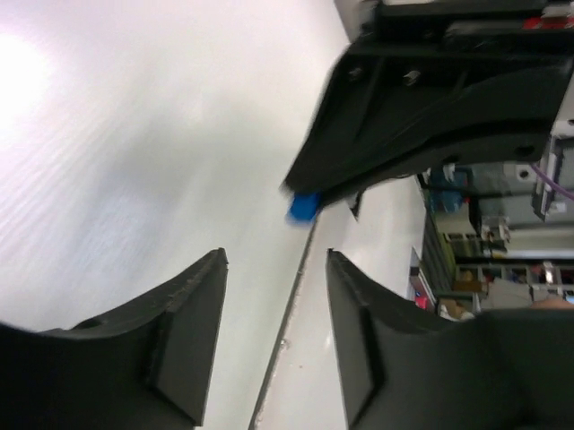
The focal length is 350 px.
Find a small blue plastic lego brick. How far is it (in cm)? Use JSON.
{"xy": [303, 208], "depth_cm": 16.4}
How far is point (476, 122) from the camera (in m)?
0.159
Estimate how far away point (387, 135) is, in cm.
15.9
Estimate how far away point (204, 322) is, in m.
0.116
